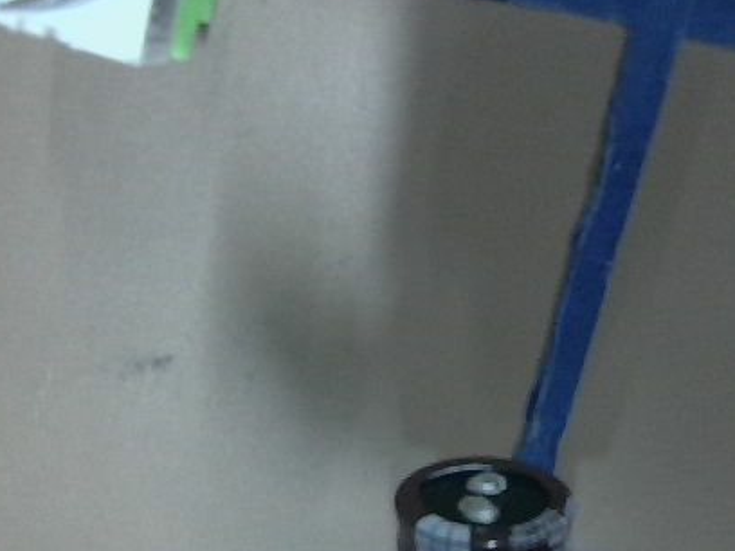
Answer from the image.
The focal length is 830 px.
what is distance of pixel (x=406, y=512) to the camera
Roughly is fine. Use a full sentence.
From the look of it, pixel (x=406, y=512) is 5 in from the camera.
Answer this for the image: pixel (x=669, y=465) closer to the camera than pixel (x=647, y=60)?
No
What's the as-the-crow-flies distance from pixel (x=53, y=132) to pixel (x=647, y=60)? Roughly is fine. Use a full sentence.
The 3D distance between pixel (x=53, y=132) and pixel (x=647, y=60) comes to 5 in.
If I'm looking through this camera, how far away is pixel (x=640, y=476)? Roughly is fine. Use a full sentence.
From the look of it, pixel (x=640, y=476) is 7 in from the camera.
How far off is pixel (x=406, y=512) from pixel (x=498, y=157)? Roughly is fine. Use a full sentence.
The 3D distance between pixel (x=498, y=157) and pixel (x=406, y=512) comes to 3 in.
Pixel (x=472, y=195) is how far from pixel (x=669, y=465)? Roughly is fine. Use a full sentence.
Pixel (x=669, y=465) and pixel (x=472, y=195) are 3 in apart.
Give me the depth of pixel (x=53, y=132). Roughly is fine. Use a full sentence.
Along the camera's viewing axis, pixel (x=53, y=132) is 7 in out.
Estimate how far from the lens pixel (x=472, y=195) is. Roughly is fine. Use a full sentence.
Measured from the camera, pixel (x=472, y=195) is 6 in away.
